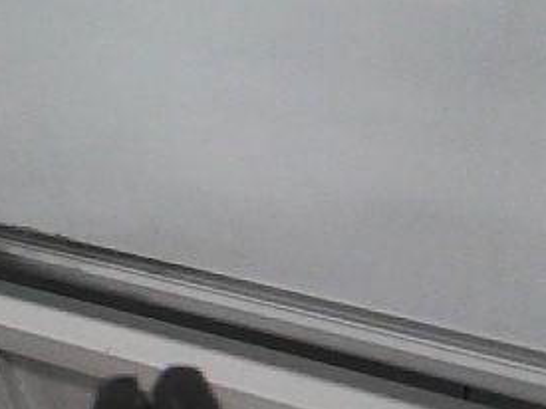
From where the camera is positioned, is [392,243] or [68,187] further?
[68,187]

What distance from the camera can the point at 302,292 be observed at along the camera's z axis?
294 mm

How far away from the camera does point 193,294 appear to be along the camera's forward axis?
308 mm

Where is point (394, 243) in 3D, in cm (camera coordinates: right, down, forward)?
(3.2, 1.0, 26.6)

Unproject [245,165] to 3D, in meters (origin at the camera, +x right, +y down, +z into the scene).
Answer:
(-0.008, -0.011, 0.264)

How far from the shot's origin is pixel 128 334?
0.35 meters

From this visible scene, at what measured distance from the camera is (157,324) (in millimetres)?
337

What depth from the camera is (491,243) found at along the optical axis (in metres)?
0.25

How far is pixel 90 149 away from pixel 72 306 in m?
0.09

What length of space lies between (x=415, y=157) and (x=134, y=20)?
0.08 meters

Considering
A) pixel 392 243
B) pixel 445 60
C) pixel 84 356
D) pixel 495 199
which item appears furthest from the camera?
pixel 84 356

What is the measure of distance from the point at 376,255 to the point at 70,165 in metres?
0.09

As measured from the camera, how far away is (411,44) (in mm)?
221

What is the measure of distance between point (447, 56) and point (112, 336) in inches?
7.23

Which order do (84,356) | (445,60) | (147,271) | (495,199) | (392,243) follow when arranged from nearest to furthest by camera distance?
(445,60) → (495,199) → (392,243) → (147,271) → (84,356)

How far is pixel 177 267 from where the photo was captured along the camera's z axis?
30.8cm

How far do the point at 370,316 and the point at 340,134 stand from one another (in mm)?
69

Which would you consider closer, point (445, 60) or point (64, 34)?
point (445, 60)

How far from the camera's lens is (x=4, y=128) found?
0.946ft

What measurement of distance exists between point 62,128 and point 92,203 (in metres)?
0.03

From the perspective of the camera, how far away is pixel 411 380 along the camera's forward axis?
0.31 metres

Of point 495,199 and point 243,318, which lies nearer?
point 495,199

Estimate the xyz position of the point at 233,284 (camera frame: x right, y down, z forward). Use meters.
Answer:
(-0.012, 0.025, 0.303)
